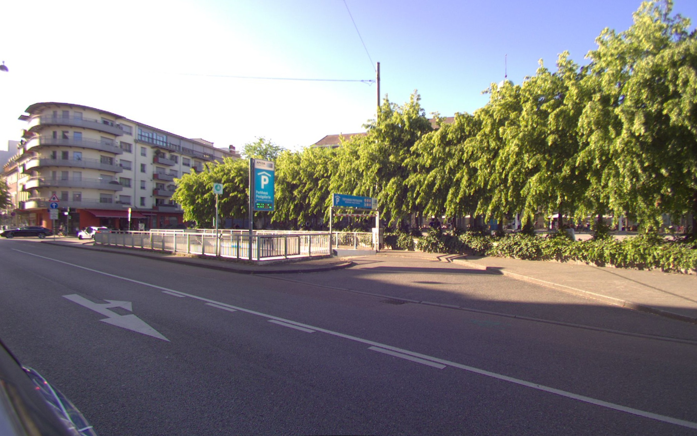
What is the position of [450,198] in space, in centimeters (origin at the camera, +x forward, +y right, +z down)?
(1608, 478, -77)

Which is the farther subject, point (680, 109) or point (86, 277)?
point (86, 277)

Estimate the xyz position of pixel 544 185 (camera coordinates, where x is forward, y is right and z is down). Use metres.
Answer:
(12.40, 6.90, -1.06)

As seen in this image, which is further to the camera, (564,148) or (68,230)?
(68,230)

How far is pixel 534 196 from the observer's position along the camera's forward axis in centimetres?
1350

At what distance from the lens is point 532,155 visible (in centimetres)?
1383

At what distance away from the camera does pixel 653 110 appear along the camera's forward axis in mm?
10466

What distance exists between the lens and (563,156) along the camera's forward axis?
42.2 ft

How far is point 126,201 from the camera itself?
59.4 m

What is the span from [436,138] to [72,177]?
5540cm

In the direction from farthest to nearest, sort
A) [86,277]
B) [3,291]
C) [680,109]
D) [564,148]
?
[564,148] > [86,277] > [680,109] > [3,291]

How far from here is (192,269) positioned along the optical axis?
537 inches

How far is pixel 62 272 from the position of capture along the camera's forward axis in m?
11.8

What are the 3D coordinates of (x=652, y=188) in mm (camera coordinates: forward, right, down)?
(10751, 9182, -809)

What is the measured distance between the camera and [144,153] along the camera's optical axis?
63035 millimetres

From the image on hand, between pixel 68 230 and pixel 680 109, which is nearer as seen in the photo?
pixel 680 109

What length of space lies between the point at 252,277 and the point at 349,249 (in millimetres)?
9720

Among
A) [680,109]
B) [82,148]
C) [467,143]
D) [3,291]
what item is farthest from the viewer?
[82,148]

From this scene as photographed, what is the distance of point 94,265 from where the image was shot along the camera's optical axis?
1424cm

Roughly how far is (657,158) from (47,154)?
2605 inches

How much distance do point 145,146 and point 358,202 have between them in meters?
57.6

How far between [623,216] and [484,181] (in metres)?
4.84

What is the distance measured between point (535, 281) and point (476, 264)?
324 centimetres
